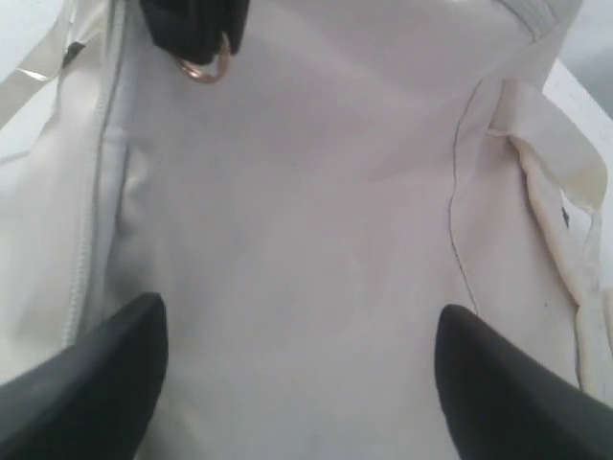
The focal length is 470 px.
distance to the spot at [218, 406] minus distance to the spot at [45, 417]:
6.2 inches
depth reading for the spot at [332, 412]:
9.4 inches
less depth (the spot at [261, 407] vs the spot at [605, 145]):
The spot at [261, 407]
distance from camera to the spot at [202, 412]:
8.7 inches
the spot at [464, 16] depth (from camera):
10.6 inches
distance the spot at [45, 417] to the spot at [218, 406]:
6.7 inches
